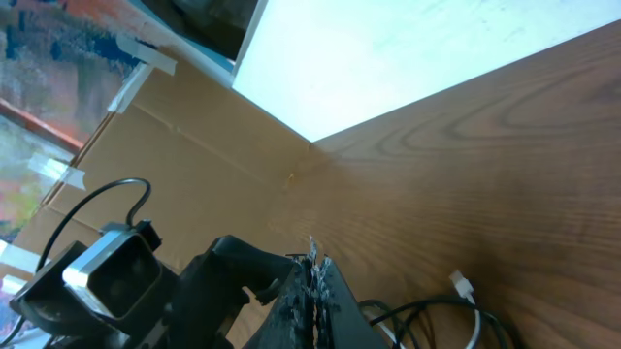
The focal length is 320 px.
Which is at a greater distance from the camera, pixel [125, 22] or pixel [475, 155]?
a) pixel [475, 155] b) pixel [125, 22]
b)
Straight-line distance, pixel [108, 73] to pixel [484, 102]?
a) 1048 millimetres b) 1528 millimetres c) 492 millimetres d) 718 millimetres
a)
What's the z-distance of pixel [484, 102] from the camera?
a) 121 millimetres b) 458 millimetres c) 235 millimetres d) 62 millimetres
b)
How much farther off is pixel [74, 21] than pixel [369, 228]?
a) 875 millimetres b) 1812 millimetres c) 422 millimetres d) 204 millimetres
c)
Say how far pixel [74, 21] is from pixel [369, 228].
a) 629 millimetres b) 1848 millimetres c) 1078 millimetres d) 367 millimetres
c)
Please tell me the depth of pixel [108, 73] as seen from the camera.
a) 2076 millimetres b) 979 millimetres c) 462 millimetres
b)
